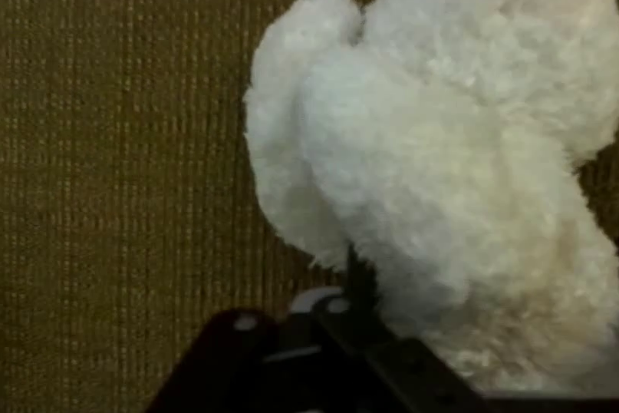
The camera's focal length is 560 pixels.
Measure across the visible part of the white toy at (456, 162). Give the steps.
Physical size ≈ 9.1 cm
Edges: (250, 162), (584, 162)
Apparent size = 584 − 250 = 334 px
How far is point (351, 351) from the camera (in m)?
0.10
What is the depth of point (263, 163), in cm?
15.8
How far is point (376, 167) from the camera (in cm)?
11.4
